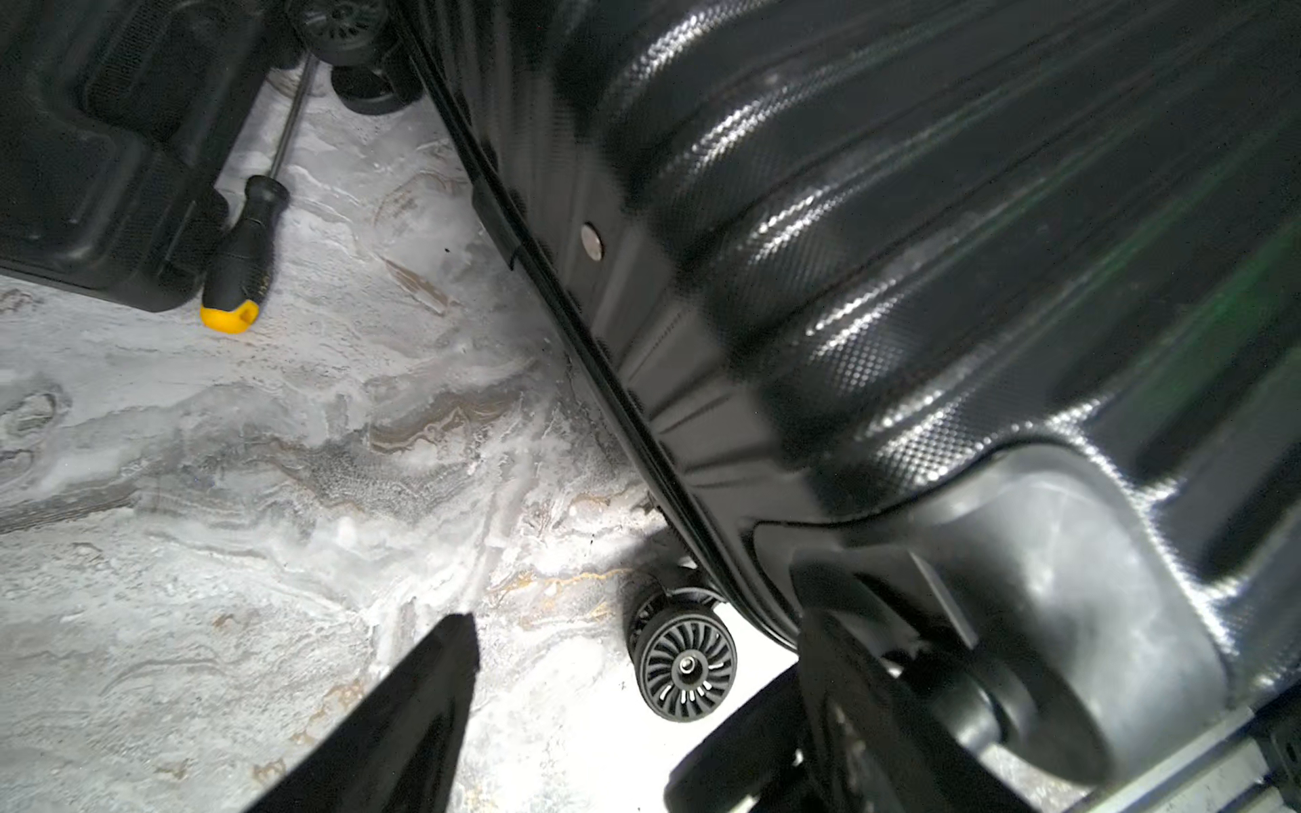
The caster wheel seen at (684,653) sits 9 in from the camera.
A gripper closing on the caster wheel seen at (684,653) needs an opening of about 2 in.
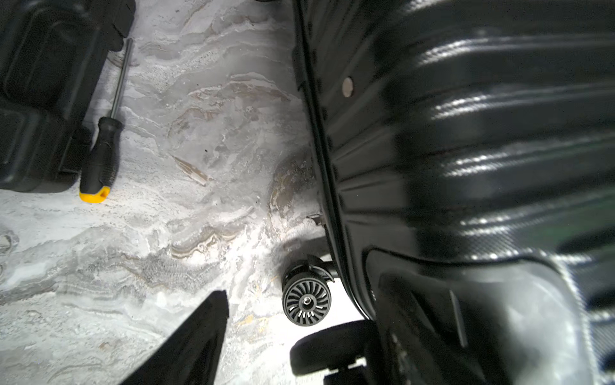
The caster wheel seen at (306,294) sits 9 in from the camera.
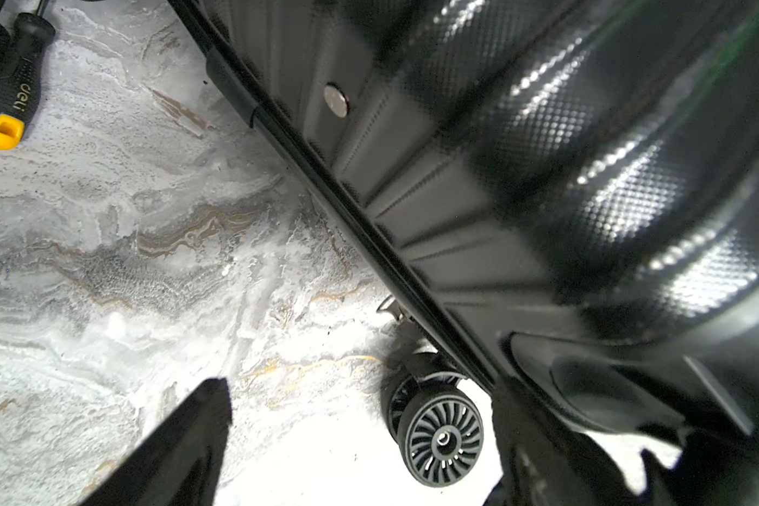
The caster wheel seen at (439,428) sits 9 in from the camera.
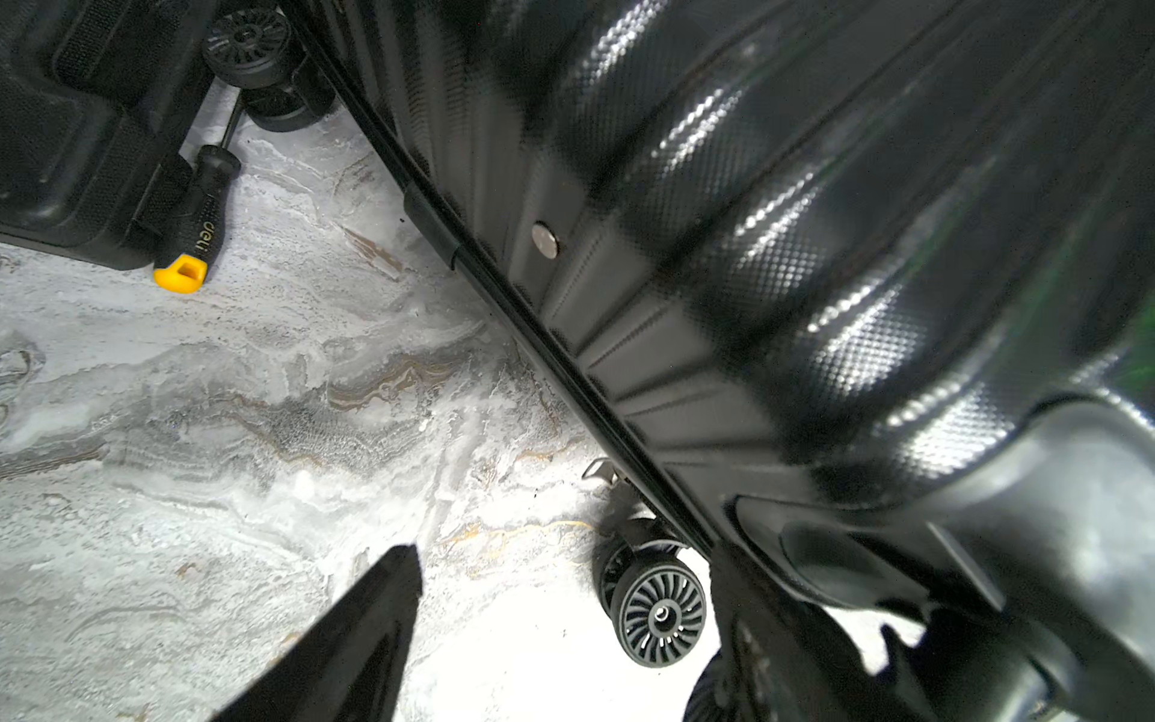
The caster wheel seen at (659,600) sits 9 in from the camera.
